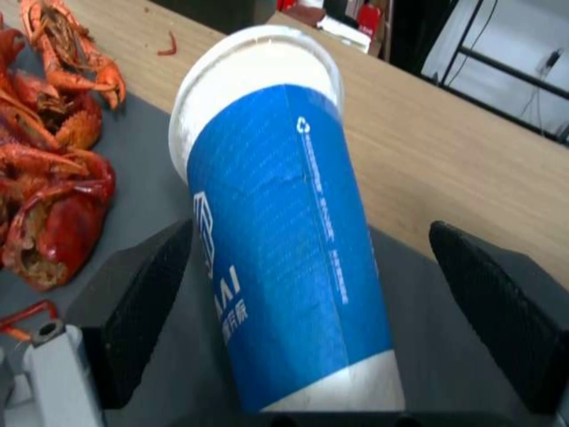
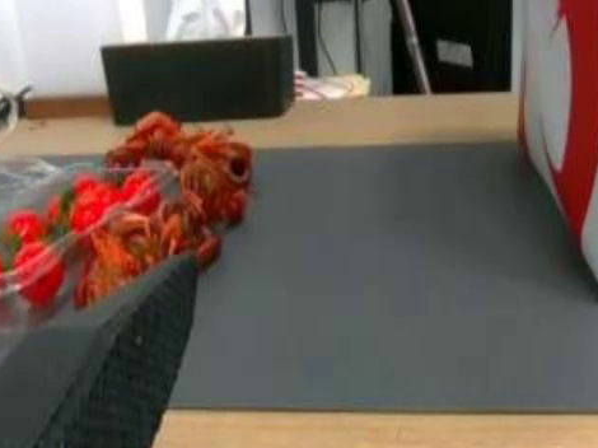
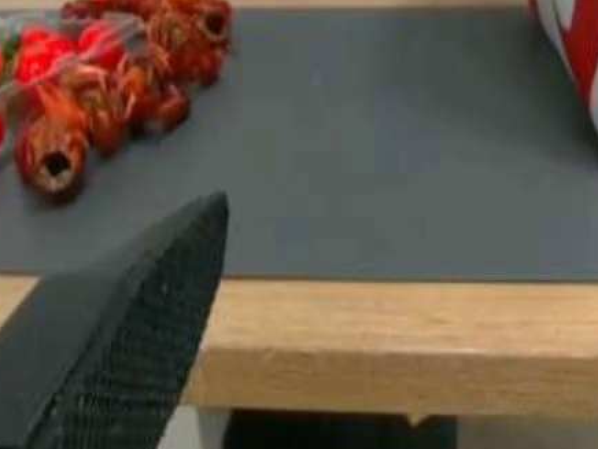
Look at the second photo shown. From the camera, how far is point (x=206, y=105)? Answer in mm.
838mm
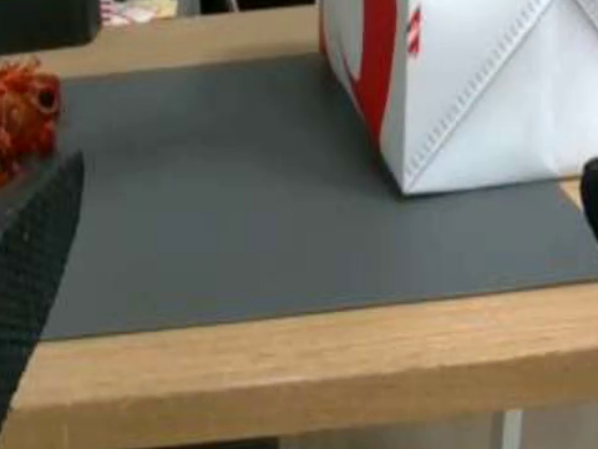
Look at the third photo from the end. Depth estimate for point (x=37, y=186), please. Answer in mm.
535mm
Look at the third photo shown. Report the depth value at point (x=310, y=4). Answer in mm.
675mm
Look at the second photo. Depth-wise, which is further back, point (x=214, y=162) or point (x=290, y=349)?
Point (x=214, y=162)
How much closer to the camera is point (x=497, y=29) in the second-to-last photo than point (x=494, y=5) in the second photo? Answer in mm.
2105mm
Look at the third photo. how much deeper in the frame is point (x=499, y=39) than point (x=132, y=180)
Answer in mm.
143mm
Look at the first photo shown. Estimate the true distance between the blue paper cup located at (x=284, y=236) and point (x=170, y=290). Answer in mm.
43mm
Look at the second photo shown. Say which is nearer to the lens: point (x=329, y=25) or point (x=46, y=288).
Point (x=46, y=288)
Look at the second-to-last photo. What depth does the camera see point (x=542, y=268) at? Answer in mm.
270mm
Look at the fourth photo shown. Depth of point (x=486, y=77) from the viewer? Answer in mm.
366mm
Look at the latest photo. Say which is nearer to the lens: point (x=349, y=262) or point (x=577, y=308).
Point (x=577, y=308)
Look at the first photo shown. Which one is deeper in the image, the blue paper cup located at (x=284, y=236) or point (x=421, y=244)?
Point (x=421, y=244)
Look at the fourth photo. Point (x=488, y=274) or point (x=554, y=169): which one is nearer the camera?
Point (x=488, y=274)
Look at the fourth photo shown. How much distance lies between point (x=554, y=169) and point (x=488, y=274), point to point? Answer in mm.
110mm
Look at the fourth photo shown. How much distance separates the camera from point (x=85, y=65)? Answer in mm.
695mm
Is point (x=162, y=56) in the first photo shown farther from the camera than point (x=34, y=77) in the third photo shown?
No
